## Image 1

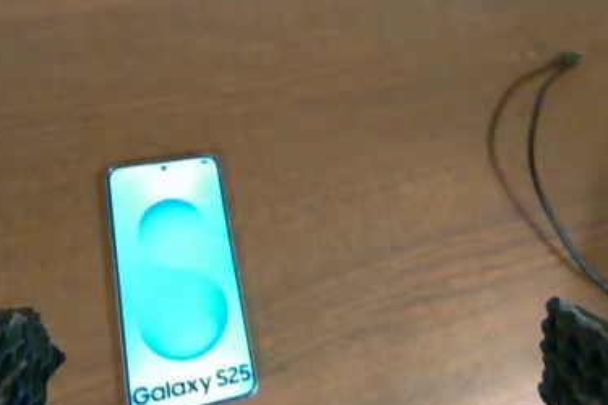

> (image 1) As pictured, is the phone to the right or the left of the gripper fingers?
left
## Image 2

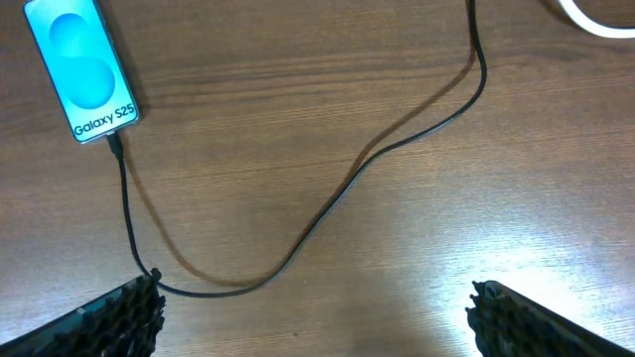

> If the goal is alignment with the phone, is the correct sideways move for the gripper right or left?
left
